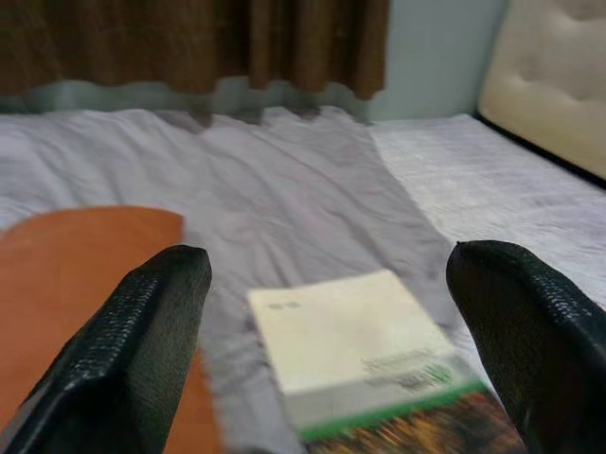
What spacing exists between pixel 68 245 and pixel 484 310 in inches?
16.40

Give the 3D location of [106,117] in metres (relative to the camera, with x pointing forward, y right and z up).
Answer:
(0.878, -0.462, 0.255)

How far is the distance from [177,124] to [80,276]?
0.638m

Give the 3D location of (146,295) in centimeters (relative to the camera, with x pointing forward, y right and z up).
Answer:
(7.0, -2.9, -1.2)

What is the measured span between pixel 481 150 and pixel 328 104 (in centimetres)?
41.5

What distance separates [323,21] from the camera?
847 millimetres

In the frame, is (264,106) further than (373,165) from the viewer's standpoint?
Yes

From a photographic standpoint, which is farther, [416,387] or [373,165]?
[373,165]

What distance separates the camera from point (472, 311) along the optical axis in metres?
0.091

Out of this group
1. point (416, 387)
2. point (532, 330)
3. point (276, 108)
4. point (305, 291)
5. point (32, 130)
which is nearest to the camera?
point (532, 330)

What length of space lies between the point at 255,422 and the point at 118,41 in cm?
84.7

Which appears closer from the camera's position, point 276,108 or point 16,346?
point 16,346

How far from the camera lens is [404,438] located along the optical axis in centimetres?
32.1

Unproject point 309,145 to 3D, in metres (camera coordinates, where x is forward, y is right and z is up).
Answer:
(0.872, 0.005, 0.188)

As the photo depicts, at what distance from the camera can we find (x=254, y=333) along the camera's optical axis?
422mm

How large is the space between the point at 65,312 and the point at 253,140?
0.638 metres

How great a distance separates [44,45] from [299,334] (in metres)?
0.861

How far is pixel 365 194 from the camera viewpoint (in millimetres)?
717

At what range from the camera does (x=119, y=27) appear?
818 mm

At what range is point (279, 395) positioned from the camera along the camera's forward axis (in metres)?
0.345

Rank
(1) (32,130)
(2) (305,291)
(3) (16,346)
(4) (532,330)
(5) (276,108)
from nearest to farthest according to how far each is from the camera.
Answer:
(4) (532,330), (3) (16,346), (2) (305,291), (1) (32,130), (5) (276,108)

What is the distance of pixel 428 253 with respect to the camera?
1.863 ft

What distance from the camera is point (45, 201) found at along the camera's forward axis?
608mm
